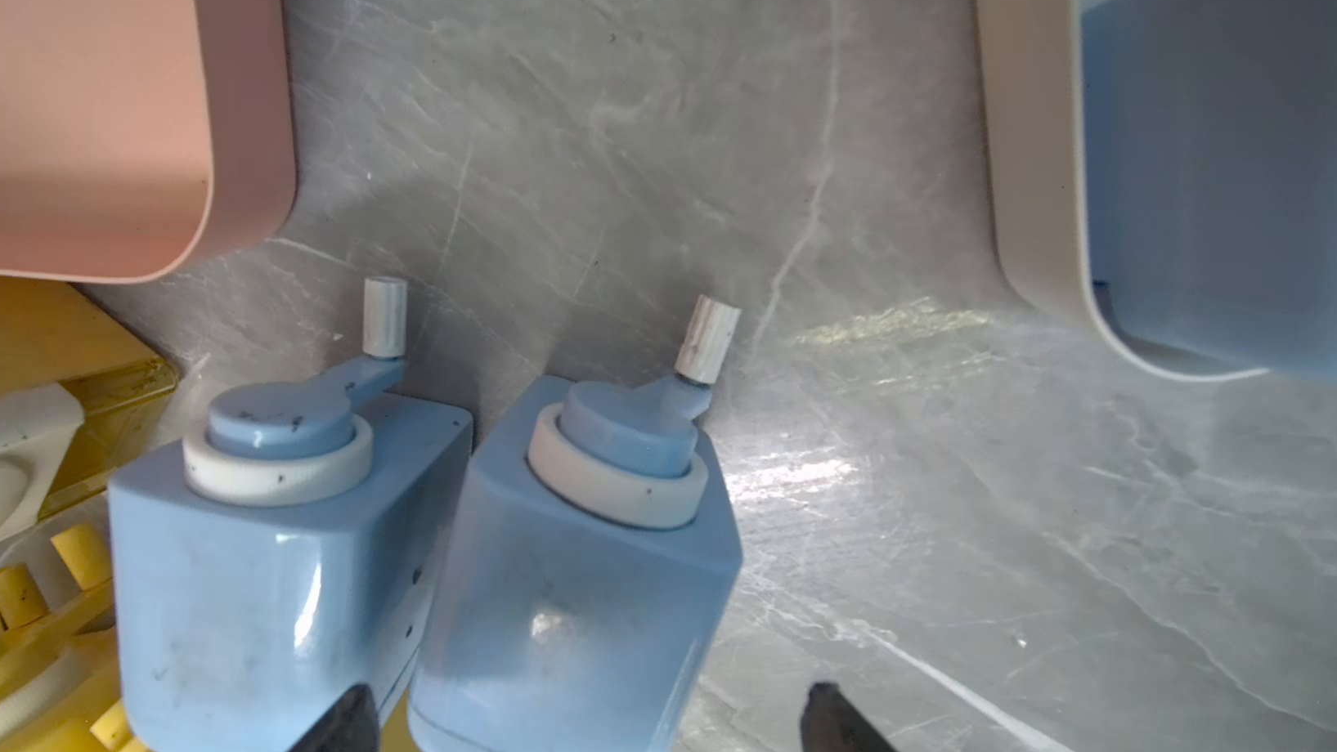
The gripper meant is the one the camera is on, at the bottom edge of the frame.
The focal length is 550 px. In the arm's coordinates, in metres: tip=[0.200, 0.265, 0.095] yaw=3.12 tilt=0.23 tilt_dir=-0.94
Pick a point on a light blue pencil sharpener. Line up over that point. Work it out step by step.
Light blue pencil sharpener: pixel (588, 574)
Going straight down, the gripper lands at: (598, 694)
Gap right in the image ≈ -0.002 m
Gap up in the image ≈ 0.022 m
Image right, in the arm's axes = (cos(yaw), sin(yaw)) = (cos(3.12), sin(3.12)) = (-1.000, 0.022)
Image up, in the arm's axes = (-sin(yaw), cos(yaw)) = (-0.022, -1.000)
Move = gap right × image right + gap up × image up = -0.002 × (-1.000, 0.022) + 0.022 × (-0.022, -1.000) = (0.002, -0.022) m
New position = tip + move = (0.200, 0.265) + (0.002, -0.022) = (0.202, 0.243) m
Length of the move = √(0.002² + (-0.022)²) = 0.022 m
Lined up to begin with (within 0.02 m)? 0.022 ≥ 0.02, so no
